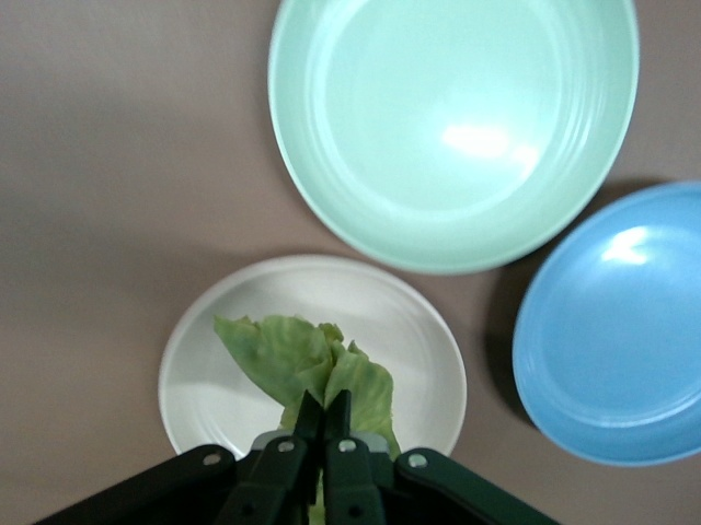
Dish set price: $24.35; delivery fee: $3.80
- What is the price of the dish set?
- The dish set costs $24.35.
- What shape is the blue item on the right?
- Round, like a disc
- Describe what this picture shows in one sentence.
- A black gripper is over a green leaf on a white plate, with a mint green plate and a blue plate nearby on a plain brownish-grey surface.
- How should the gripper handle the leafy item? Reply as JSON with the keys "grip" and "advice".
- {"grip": "gentle", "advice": "Pinch it lightly and lift slowly so the leaf does not tear."}
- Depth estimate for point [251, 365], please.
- 6.4 inches
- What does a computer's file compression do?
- It makes files take up less storage space by encoding their data more efficiently.
